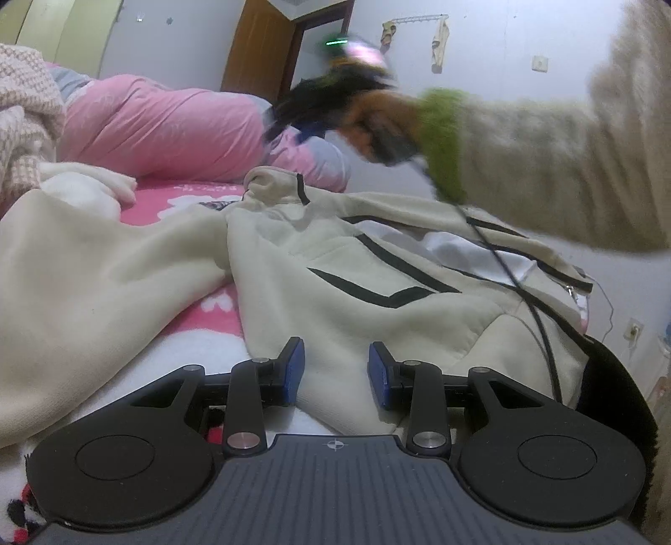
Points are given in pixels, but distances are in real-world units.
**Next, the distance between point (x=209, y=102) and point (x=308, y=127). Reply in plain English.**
About 45.9 centimeters apart.

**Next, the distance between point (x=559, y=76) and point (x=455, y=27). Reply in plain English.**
About 69.4 centimeters apart.

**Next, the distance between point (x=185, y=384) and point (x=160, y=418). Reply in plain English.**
About 2.1 centimeters apart.

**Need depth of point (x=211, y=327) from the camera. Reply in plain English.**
Its depth is about 17.0 centimeters.

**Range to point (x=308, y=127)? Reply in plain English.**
Around 35.1 centimeters.

